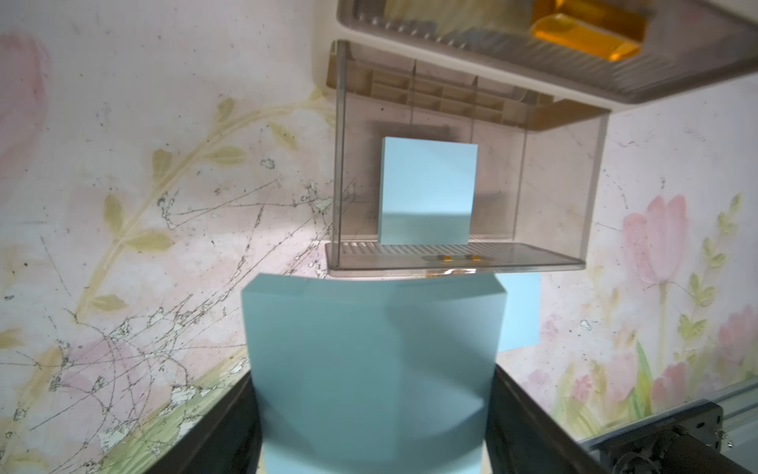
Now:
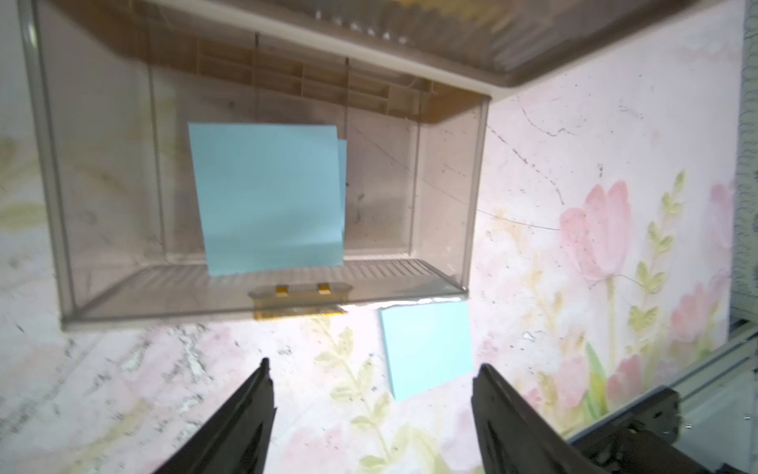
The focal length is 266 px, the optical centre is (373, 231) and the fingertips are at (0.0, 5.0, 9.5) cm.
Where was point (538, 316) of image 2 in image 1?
[596, 307]
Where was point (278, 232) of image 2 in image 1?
[429, 215]
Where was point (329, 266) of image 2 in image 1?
[462, 244]
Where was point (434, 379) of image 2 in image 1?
[506, 345]
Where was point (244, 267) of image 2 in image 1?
[403, 242]
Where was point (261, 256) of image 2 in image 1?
[418, 235]
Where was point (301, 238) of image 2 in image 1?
[444, 223]
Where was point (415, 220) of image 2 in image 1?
[518, 211]
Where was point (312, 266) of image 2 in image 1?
[449, 244]
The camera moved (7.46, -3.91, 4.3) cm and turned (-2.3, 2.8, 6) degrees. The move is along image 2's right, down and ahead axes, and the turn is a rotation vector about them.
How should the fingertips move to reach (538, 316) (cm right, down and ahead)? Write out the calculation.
Same point in image 1: (596, 307)
Lens distortion: small
Corrected for the turn = (596, 307) rotated by (2.3, -2.8, -6) degrees = (579, 271)
Disparity in y = 271 - 316 = -45 px
Pixels from centre = 271 - 231 = 40 px
Depth = (focal length · move down - pixels from centre · move ahead) / disparity = (266 · (-3.91) - 40 · 4.3) / (-45) = (-1040.06 - 172) / (-45) = -1212.06 / (-45) = 26.9 cm
Right of the camera ≈ 16.6 cm
Down from the camera ≈ 8.1 cm
From the fingertips = (right, down, depth) - fingertips = (16.6, 8.1, 26.9) - (0.0, 5.0, 9.5) = (16.6, 3.1, 17.4) cm
If I closed now, would that point be between the fingertips? no
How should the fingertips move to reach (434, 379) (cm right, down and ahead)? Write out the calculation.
Same point in image 1: (506, 345)
Lens distortion: small
Corrected for the turn = (506, 345) rotated by (2.3, -2.8, -6) degrees = (498, 317)
Disparity in x = 498 - 434 = 64 px
Pixels from centre = 498 - 373 = 125 px
Depth = (focal length · move right - pixels from centre · move ahead) / disparity = (266 · 7.46 - 125 · 4.3) / 64 = (1984.36 - 537.5) / 64 = 1446.86 / 64 = 22.6 cm
Right of the camera ≈ 5.2 cm
Down from the camera ≈ 11.9 cm
From the fingertips = (right, down, depth) - fingertips = (5.2, 11.9, 22.6) - (0.0, 5.0, 9.5) = (5.2, 6.9, 13.1) cm
If I closed now, would that point be between the fingertips? no
